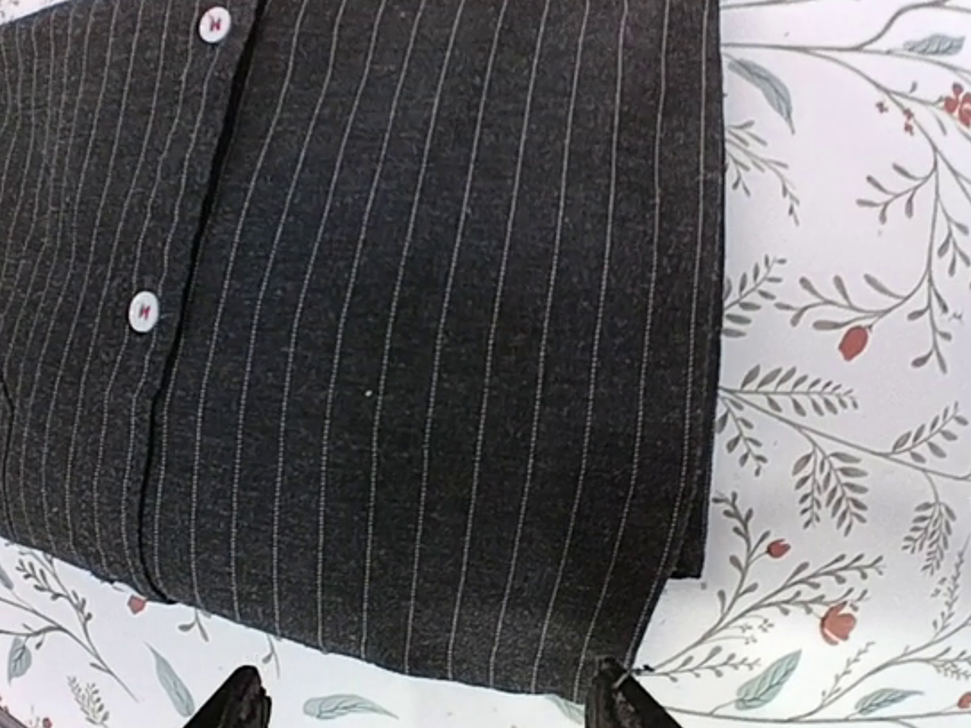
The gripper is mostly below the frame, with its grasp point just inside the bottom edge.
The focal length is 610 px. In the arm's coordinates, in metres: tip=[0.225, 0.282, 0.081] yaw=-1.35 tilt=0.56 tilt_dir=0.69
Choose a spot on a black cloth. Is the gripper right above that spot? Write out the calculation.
Black cloth: pixel (401, 437)
Spot straight below the gripper: (484, 600)
Gap right in the picture ≈ -0.018 m
Gap up in the picture ≈ 0.041 m
Picture right, in the arm's axes = (cos(yaw), sin(yaw)) = (cos(-1.35), sin(-1.35)) = (0.219, -0.976)
Picture up, in the arm's axes = (-sin(yaw), cos(yaw)) = (0.976, 0.219)
Move = gap right * picture right + gap up * picture up = -0.018 * (0.219, -0.976) + 0.041 * (0.976, 0.219) = (0.036, 0.027) m
New position = tip + move = (0.225, 0.282) + (0.036, 0.027) = (0.261, 0.309) m
Length of the move = sqrt(0.036^2 + 0.027^2) = 0.045 m
Lined up (within 0.02 m)? 0.045 >= 0.02, so no
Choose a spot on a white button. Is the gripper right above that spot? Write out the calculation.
White button: pixel (213, 22)
Spot straight below the gripper: (484, 600)
Gap right in the picture ≈ -0.075 m
Gap up in the picture ≈ 0.168 m
Picture right, in the arm's axes = (cos(yaw), sin(yaw)) = (cos(-1.35), sin(-1.35)) = (0.219, -0.976)
Picture up, in the arm's axes = (-sin(yaw), cos(yaw)) = (0.976, 0.219)
Move = gap right * picture right + gap up * picture up = -0.075 * (0.219, -0.976) + 0.168 * (0.976, 0.219) = (0.148, 0.110) m
New position = tip + move = (0.225, 0.282) + (0.148, 0.110) = (0.373, 0.392) m
Length of the move = sqrt(0.148^2 + 0.110^2) = 0.184 m
Lined up (within 0.02 m)? 0.184 >= 0.02, so no
